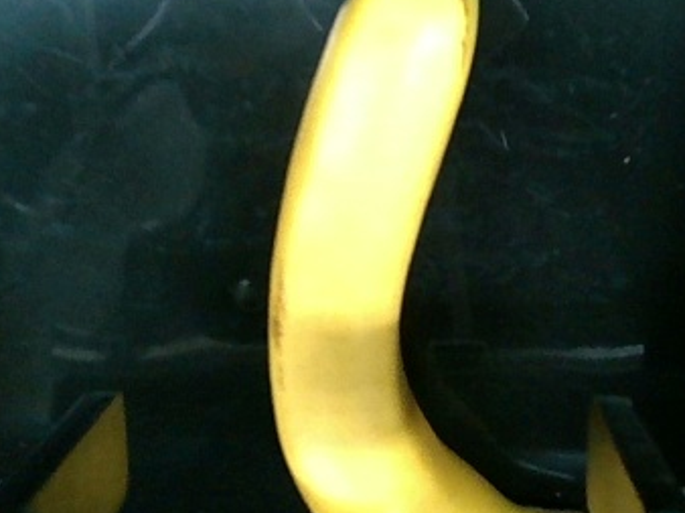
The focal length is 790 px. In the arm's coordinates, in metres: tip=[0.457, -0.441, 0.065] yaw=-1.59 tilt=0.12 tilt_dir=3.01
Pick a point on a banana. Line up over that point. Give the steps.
Banana: pixel (402, 503)
Going straight down, the gripper lands at: (365, 368)
Offset right in the picture ≈ 0.008 m
Offset up in the picture ≈ -0.041 m
Picture right, in the arm's axes = (cos(yaw), sin(yaw)) = (cos(-1.59), sin(-1.59)) = (-0.019, -1.000)
Picture up, in the arm's axes = (-sin(yaw), cos(yaw)) = (1.000, -0.019)
Move = offset right × picture right + offset up × picture up = 0.008 × (-0.019, -1.000) + (-0.041) × (1.000, -0.019) = (-0.041, -0.007) m
New position = tip + move = (0.457, -0.441) + (-0.041, -0.007) = (0.416, -0.448) m
Distance to move = √((-0.041)² + (-0.007)²) = 0.042 m
Lined up before moving (within 0.02 m)? 0.042 ≥ 0.02, so no
